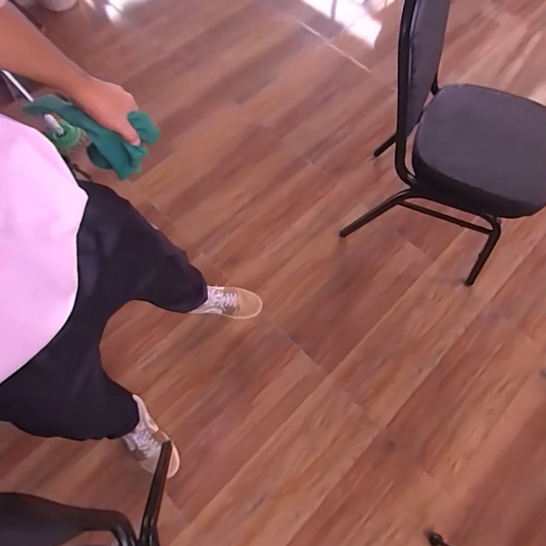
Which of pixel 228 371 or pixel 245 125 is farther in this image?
pixel 245 125

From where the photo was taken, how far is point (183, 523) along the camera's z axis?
43.52 inches

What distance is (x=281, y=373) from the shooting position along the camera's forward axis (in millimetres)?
1316

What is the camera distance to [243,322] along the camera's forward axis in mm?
1359

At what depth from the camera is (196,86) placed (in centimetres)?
179.0

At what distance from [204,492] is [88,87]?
3.612ft

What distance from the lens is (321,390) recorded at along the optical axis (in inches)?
50.51

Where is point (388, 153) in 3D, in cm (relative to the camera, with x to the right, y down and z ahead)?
(48.2, -49.8, 161.9)

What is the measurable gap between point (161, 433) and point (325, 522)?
56.1cm

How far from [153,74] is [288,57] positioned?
66.0 cm

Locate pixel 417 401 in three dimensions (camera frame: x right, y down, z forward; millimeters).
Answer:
(473, 422, 1280)

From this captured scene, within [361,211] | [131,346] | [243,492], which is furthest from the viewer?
[361,211]

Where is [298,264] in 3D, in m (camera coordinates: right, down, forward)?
(0.098, -0.032, 1.481)

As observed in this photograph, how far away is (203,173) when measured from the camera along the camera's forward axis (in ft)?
5.352

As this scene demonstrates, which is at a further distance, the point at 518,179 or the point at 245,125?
the point at 245,125

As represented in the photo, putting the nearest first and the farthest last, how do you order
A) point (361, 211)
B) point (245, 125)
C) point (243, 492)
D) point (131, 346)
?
1. point (243, 492)
2. point (131, 346)
3. point (361, 211)
4. point (245, 125)

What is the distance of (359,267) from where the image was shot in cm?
148.8

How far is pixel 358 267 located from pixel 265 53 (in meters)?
1.203

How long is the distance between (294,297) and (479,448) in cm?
75.4

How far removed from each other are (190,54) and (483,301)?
168.0cm

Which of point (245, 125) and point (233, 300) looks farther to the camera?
point (245, 125)

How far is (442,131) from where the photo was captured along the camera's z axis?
1.250 meters

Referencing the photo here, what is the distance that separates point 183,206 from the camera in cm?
159.4
